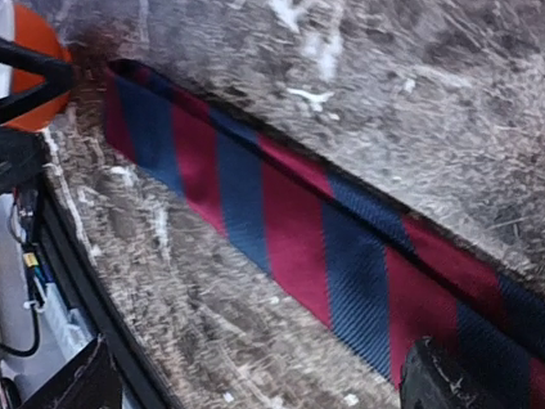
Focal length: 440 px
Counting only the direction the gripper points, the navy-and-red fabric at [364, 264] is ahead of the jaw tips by 1.3 in.
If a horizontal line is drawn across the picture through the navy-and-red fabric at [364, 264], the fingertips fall below it.
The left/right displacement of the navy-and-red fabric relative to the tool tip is 1.2 in right.
